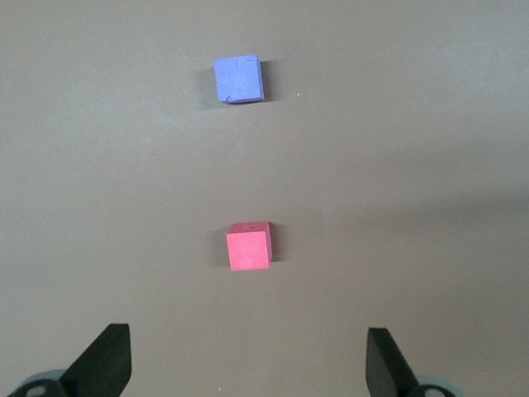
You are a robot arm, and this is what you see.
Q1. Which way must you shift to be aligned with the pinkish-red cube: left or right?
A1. Left.

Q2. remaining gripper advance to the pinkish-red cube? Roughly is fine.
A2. 436 mm.

